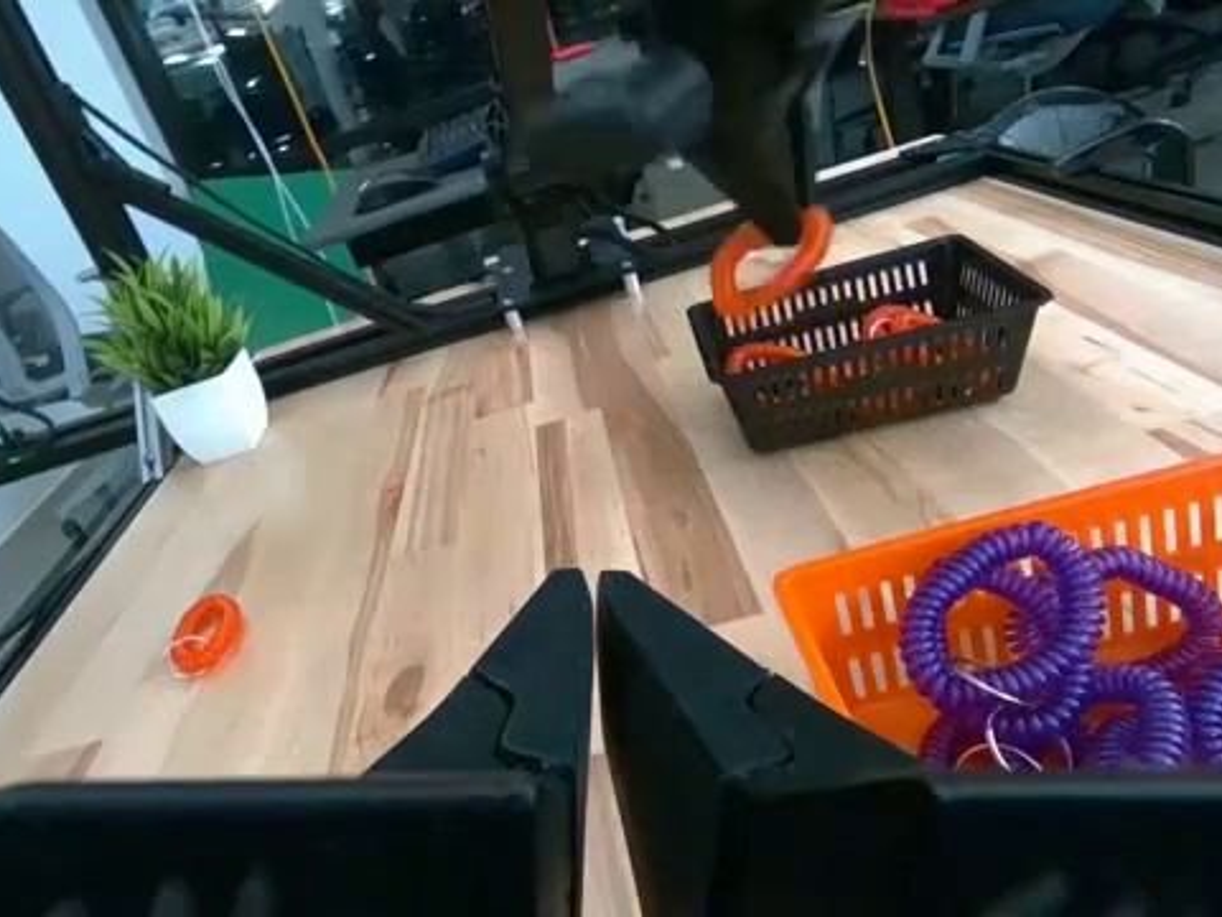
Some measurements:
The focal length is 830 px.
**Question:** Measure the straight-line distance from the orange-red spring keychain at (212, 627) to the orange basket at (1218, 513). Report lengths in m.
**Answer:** 0.432 metres

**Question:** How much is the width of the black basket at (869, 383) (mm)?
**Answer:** 150 millimetres

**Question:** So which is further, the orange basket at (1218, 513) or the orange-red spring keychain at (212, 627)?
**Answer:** the orange-red spring keychain

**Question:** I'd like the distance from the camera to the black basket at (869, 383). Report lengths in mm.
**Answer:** 400 millimetres

